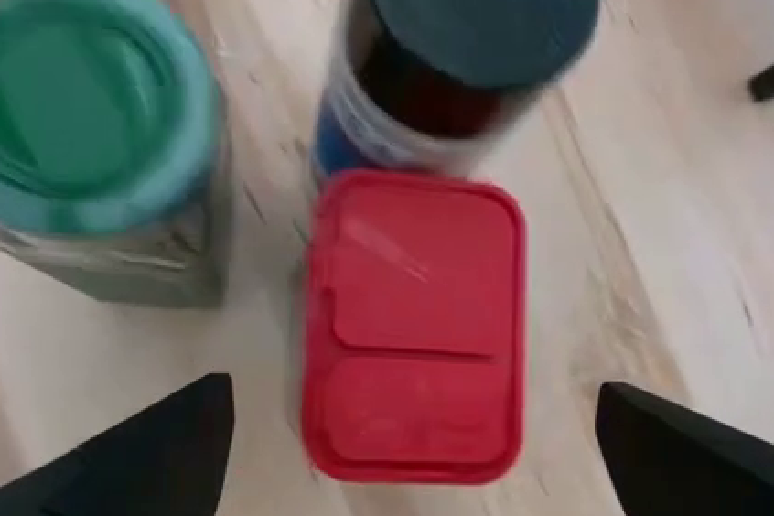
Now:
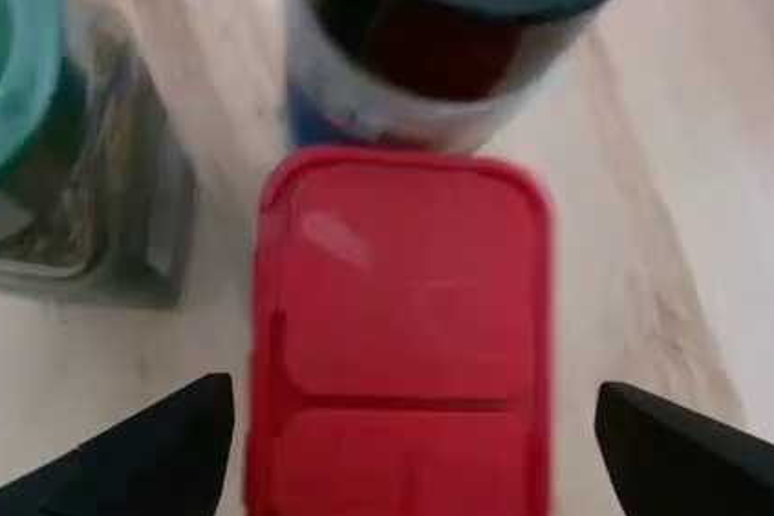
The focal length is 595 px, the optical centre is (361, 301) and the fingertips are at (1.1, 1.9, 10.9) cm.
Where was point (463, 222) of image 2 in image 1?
[463, 226]
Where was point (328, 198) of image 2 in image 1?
[366, 209]
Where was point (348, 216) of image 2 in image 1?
[380, 222]
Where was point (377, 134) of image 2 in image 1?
[400, 162]
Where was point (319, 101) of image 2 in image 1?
[355, 137]
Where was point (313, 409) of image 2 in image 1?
[353, 357]
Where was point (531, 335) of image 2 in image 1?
[515, 304]
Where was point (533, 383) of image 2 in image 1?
[511, 344]
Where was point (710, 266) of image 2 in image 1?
[656, 268]
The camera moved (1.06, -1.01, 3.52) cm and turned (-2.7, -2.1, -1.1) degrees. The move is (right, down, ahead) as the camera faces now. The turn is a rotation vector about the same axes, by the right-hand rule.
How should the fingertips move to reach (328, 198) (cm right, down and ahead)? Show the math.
Same point in image 1: (366, 209)
Lens distortion: small
Without the rotation = (366, 209) rotated by (2.7, 2.1, 1.1) degrees = (390, 180)
Shift in x = 390 − 328 = 62 px
Pixels from centre = 390 − 361 = 29 px
Depth = (focal length × move right − pixels from centre × move ahead) ÷ shift = (595 × 1.06 − 29 × 3.52) ÷ 62 = (630.7 − 102.08) ÷ 62 = 528.62 ÷ 62 = 8.5 cm
Right of the camera = (x − centre x) × depth ÷ focal length = (328 − 361) × 8.5 ÷ 595 = -0.5 cm
Down from the camera = (y − centre y) × depth ÷ focal length = (198 − 301) × 8.5 ÷ 595 = -1.5 cm
Offset = (right, down, depth) − fingertips = (-0.5, -1.5, 8.5) − (1.1, 1.9, 10.9) = (-1.6, -3.4, -2.4) cm
Between the fingers? no
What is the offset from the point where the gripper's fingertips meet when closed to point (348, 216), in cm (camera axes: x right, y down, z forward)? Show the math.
Same point in image 1: (380, 222)
Lens distortion: small
Without the rotation = (380, 222) rotated by (2.7, 2.1, 1.1) degrees = (404, 194)
Shift in x = 404 − 348 = 56 px
Pixels from centre = 404 − 361 = 43 px
Depth = (focal length × move right − pixels from centre × move ahead) ÷ shift = (595 × 1.06 − 43 × 3.52) ÷ 56 = (630.7 − 151.36) ÷ 56 = 479.34 ÷ 56 = 8.6 cm
Right of the camera = (x − centre x) × depth ÷ focal length = (348 − 361) × 8.6 ÷ 595 = -0.2 cm
Down from the camera = (y − centre y) × depth ÷ focal length = (216 − 301) × 8.6 ÷ 595 = -1.2 cm
Offset = (right, down, depth) − fingertips = (-0.2, -1.2, 8.6) − (1.1, 1.9, 10.9) = (-1.3, -3.1, -2.3) cm
Between the fingers? no
